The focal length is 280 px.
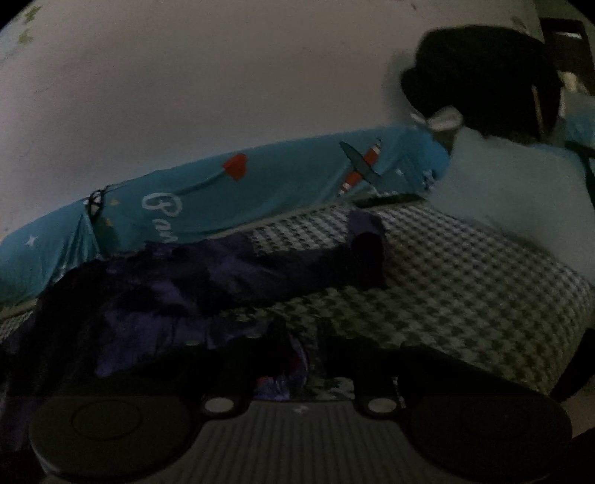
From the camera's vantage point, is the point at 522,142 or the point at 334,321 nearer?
the point at 334,321

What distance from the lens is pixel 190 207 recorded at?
0.534 m

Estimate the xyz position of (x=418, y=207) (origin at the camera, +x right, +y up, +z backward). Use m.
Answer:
(0.257, 0.111, -0.559)

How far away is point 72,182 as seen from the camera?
1.573ft

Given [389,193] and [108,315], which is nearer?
[108,315]

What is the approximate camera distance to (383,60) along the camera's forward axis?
26.27 inches

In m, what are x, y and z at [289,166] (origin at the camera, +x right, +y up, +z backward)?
(-0.024, 0.204, -0.600)

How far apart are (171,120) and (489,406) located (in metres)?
0.697

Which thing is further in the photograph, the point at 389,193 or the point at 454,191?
the point at 389,193

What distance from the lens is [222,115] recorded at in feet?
1.907

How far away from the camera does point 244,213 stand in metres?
0.573

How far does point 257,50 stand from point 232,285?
0.586 m

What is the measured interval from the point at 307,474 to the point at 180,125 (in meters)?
0.680

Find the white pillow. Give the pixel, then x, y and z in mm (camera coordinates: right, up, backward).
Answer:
(521, 193), at (399, 116, -375)

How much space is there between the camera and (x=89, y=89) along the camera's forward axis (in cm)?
41.9

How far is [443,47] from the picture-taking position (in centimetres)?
44.2

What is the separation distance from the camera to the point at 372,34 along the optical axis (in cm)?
62.5

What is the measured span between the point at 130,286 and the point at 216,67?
1.740 ft
